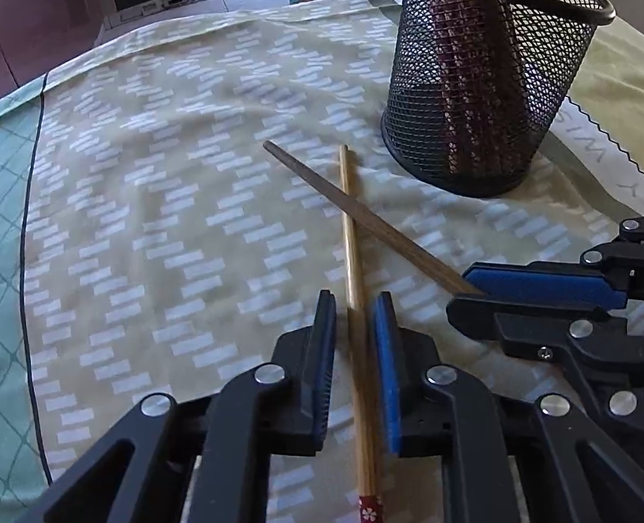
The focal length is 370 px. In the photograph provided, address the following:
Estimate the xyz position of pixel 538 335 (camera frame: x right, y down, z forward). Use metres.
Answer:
(0.063, 0.024, 0.095)

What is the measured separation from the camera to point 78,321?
0.415 ft

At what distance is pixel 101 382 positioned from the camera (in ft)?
0.381

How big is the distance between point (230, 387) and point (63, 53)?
1660mm

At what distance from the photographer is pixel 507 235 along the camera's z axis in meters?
0.145

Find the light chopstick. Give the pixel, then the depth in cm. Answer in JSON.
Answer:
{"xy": [353, 255], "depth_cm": 14.0}

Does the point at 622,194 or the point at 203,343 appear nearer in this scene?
the point at 203,343

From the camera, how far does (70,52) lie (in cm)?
113.1

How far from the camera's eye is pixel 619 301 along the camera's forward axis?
91mm

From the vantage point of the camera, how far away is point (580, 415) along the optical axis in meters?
0.060

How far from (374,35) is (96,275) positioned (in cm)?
22.8

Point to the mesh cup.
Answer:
[489,86]

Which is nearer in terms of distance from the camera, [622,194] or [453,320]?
[453,320]

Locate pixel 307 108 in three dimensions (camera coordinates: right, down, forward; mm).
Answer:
(-8, -80, 184)

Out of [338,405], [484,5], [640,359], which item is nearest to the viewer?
[640,359]

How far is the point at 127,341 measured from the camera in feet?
0.408

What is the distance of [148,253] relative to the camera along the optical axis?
0.142 metres

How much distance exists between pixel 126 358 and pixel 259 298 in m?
0.057

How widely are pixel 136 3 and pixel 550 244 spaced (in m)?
2.451
